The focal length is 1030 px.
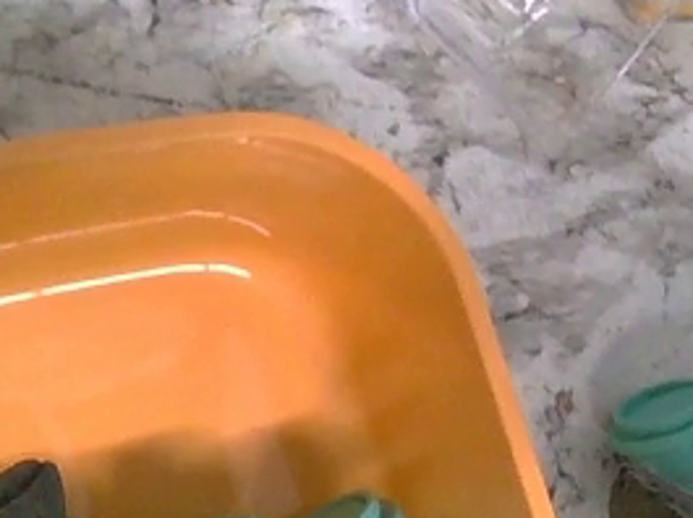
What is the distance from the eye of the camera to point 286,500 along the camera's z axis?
0.262m

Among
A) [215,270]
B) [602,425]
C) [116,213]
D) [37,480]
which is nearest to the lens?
[37,480]

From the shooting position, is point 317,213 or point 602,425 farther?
point 602,425

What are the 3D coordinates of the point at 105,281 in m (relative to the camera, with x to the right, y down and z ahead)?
(-0.061, 0.006, 0.260)

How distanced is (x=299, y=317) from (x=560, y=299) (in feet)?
0.295

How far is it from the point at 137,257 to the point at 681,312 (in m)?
0.178

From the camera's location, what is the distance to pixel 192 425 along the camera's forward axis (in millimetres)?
259

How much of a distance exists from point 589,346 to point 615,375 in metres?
0.012

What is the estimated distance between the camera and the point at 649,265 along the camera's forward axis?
0.334 meters

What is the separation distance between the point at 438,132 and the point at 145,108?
0.089 meters

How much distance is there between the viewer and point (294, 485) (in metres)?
0.264

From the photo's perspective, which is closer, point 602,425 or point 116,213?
point 116,213

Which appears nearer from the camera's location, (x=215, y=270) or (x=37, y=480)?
(x=37, y=480)

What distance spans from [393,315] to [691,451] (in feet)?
0.327

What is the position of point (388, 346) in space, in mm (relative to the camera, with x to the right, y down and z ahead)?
(10, 22, 255)

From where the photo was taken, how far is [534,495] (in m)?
0.220

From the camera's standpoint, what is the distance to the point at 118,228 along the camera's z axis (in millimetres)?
248

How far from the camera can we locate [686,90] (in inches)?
14.25

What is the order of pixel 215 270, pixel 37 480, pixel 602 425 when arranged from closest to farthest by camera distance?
pixel 37 480, pixel 215 270, pixel 602 425

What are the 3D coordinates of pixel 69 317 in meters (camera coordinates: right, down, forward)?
(-0.069, 0.015, 0.254)

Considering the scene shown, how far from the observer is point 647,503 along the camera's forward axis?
126mm

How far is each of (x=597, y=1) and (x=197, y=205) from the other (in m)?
0.177

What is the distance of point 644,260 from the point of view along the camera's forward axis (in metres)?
0.334
